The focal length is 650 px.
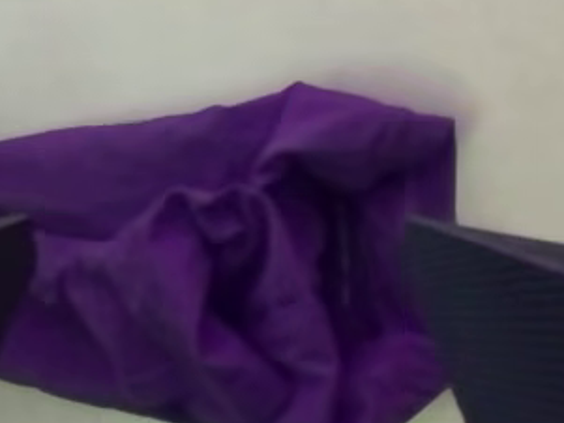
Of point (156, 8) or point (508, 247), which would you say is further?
point (156, 8)

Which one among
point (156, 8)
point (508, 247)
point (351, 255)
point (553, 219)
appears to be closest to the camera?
point (508, 247)

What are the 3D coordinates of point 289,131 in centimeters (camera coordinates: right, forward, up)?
(0.3, 27.2, 3.4)

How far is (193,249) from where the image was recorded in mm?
268

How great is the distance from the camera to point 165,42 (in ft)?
1.196

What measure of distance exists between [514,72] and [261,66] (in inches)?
5.20

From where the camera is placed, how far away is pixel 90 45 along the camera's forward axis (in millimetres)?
404

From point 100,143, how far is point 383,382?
0.213 meters

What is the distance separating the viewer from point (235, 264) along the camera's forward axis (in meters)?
0.269

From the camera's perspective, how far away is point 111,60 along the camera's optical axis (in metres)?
0.391

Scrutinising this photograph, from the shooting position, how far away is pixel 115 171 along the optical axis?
0.352 meters

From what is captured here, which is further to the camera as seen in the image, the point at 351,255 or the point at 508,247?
the point at 351,255

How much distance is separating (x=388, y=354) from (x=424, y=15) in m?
0.148

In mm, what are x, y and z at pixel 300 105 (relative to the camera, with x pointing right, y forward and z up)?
(8, 278, 46)

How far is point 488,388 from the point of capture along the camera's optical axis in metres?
0.091

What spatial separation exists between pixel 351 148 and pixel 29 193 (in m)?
0.232

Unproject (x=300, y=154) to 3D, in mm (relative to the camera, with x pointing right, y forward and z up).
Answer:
(8, 265, 23)

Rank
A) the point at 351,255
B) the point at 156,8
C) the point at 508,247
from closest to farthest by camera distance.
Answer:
the point at 508,247 < the point at 351,255 < the point at 156,8

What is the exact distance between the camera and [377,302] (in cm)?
27.4

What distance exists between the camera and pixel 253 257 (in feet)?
0.871

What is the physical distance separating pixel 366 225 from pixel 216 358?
3.30 inches

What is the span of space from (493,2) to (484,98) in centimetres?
4.2
